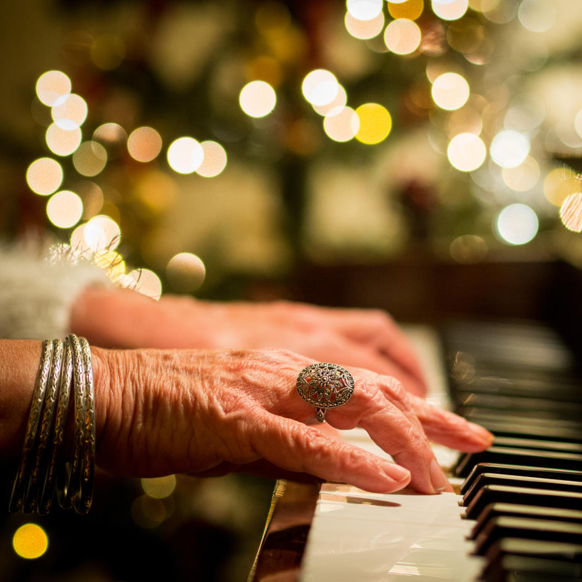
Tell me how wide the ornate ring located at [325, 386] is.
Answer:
2.3 cm.
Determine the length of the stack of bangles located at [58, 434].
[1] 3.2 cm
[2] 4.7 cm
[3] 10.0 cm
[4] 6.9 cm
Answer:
[4] 6.9 cm
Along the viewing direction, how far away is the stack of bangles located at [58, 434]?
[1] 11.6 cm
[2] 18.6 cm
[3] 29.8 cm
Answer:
[3] 29.8 cm
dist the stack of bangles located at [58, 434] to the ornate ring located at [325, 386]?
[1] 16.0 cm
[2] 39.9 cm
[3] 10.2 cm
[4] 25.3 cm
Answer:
[3] 10.2 cm
